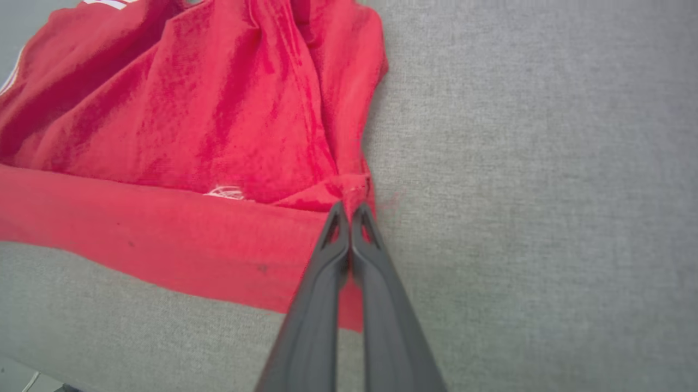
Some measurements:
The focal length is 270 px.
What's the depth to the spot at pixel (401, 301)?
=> 0.064 meters
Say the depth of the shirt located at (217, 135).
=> 0.176 meters
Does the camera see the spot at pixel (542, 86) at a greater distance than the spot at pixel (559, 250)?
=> Yes
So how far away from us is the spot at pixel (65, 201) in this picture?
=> 0.174 meters
